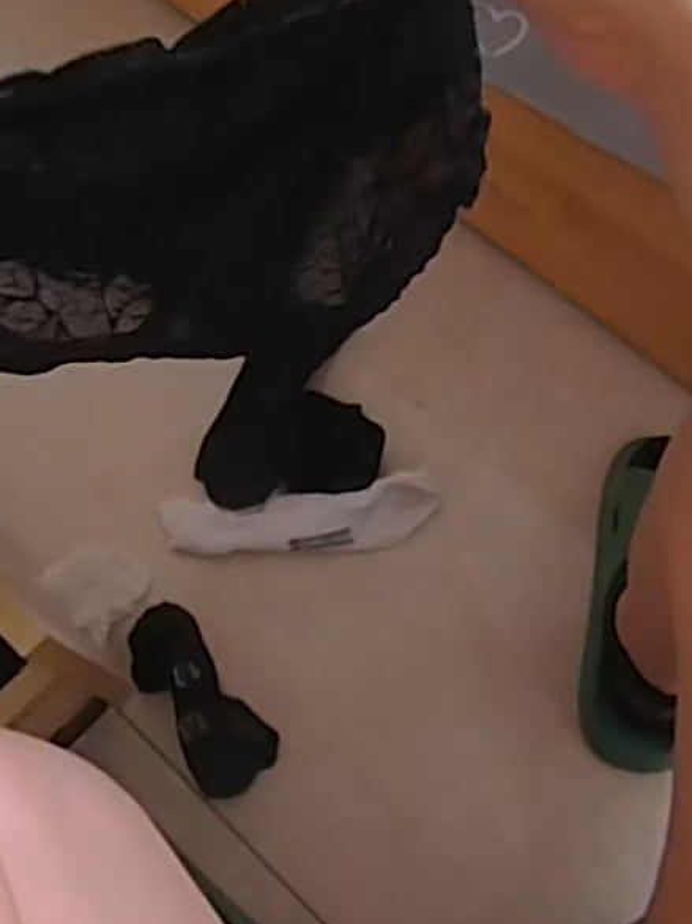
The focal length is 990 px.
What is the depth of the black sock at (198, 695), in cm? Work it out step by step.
Edges: (136, 619), (254, 784)
Actual span ≈ 14.9 cm
Apparent span = sqrt((254 - 136)^2 + (784 - 619)^2) = 203 px
Distance = focal length * actual span / apparent span = 990 * 14.9 / 203 = 72.7 cm
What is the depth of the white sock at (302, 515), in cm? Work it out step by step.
Edges: (165, 537), (440, 504)
Actual span ≈ 22.0 cm
Apparent span = sqrt((440 - 165)^2 + (537 - 504)^2) = 277 px
Distance = focal length * actual span / apparent span = 990 * 22.0 / 277 = 78.6 cm
